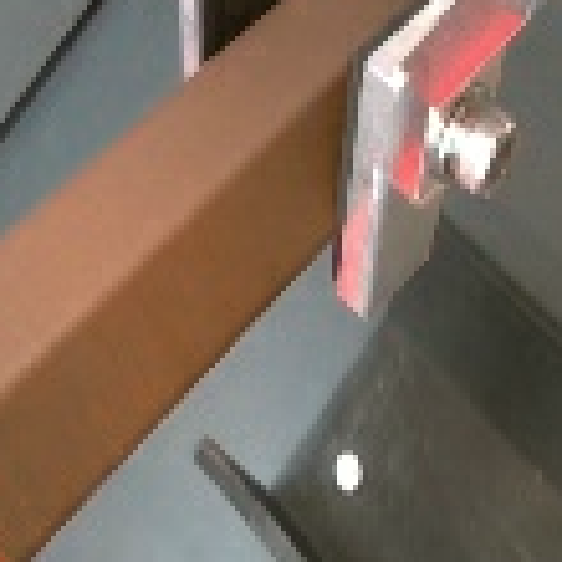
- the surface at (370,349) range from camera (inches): 12
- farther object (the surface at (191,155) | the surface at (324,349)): surface at (324,349)
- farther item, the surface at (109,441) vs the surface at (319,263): surface at (319,263)
